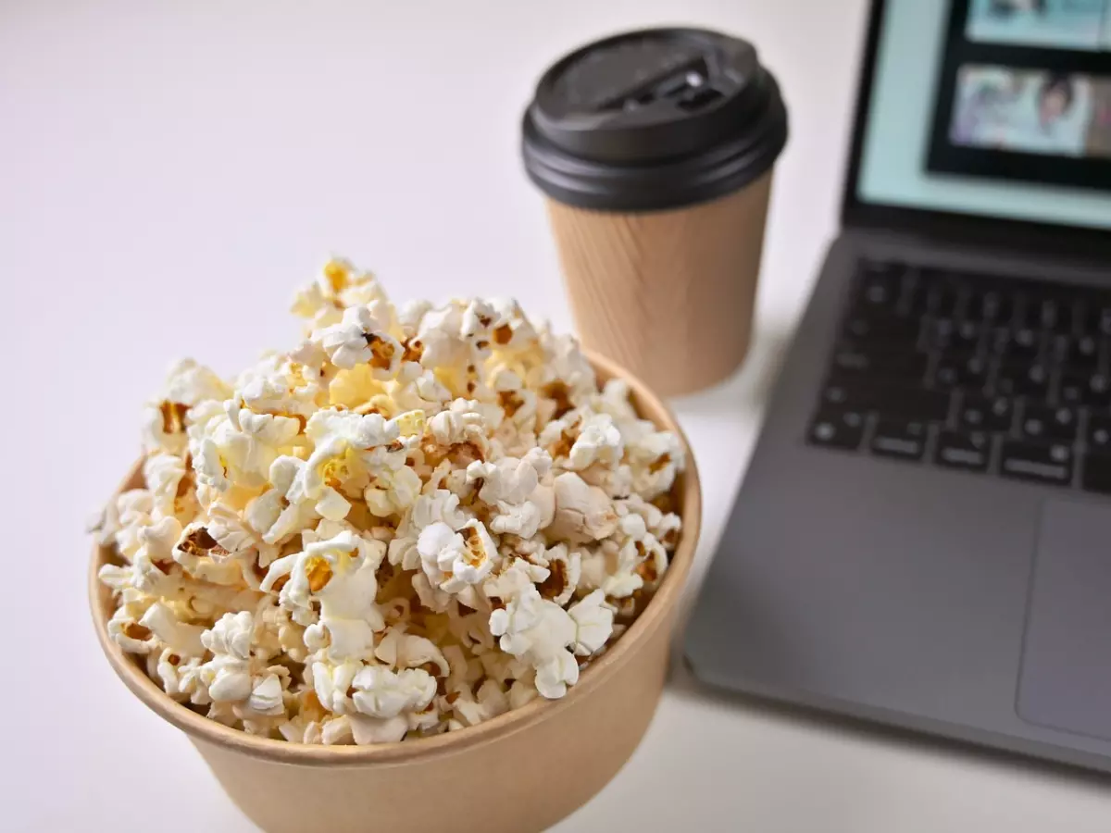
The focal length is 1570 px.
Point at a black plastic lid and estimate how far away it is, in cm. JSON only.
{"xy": [652, 120], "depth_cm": 46.1}
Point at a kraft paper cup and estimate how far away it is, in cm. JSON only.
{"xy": [657, 195], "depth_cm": 46.7}
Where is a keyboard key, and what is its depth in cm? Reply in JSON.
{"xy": [881, 363], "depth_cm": 49.8}
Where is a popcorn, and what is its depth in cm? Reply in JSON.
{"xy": [387, 521], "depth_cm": 38.0}
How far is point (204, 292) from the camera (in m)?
0.603
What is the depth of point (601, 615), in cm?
37.9
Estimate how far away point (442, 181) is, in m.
0.656
